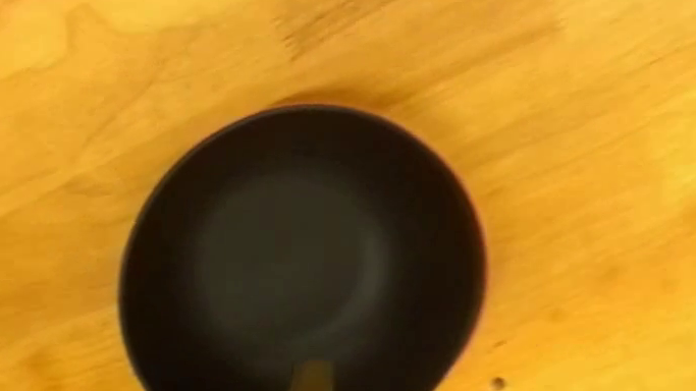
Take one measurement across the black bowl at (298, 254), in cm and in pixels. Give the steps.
Actual span ≈ 18.3 cm
Edge pixels: (121, 261), (484, 293)
Span in the image = √((484 − 121)² + (293 − 261)²) = 364 px
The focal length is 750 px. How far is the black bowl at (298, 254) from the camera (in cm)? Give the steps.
Depth = focal length × actual span ÷ span in the image = 750 × 18.3 ÷ 364 = 37.7 cm
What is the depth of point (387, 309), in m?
0.42
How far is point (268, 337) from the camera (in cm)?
42.9
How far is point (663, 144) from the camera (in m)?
0.41
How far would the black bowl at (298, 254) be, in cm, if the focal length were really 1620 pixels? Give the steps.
Depth = focal length × actual span ÷ span in the image = 1620 × 18.3 ÷ 364 = 81.4 cm
